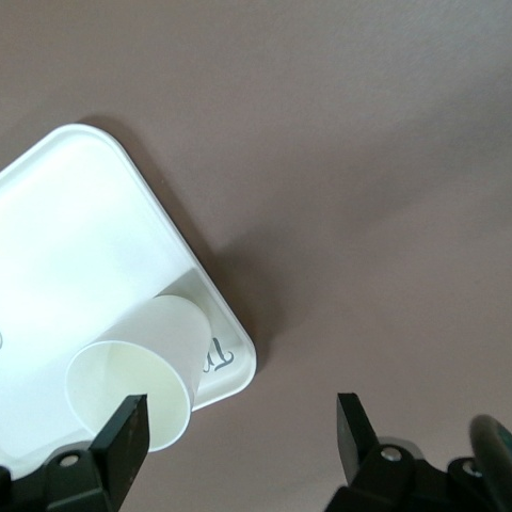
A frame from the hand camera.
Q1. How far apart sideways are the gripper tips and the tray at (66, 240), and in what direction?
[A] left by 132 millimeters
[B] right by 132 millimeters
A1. [A]

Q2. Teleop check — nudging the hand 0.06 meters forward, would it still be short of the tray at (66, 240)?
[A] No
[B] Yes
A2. [B]

